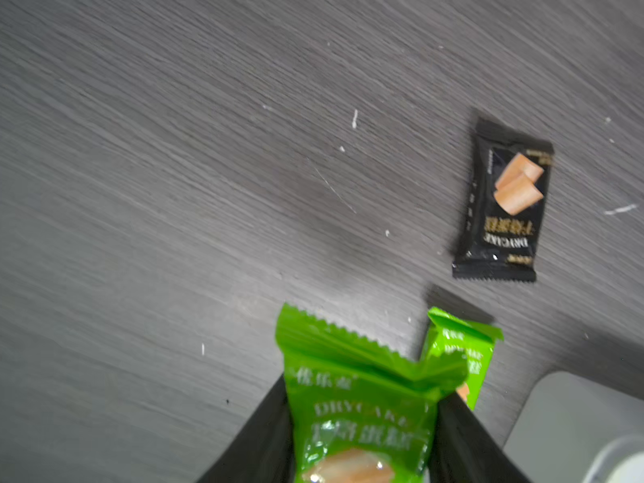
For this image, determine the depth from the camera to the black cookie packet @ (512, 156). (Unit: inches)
6.2 in
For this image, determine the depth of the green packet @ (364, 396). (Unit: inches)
2.6 in
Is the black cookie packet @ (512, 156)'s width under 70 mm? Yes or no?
yes
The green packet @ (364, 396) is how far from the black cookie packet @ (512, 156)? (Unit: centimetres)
15.1 cm
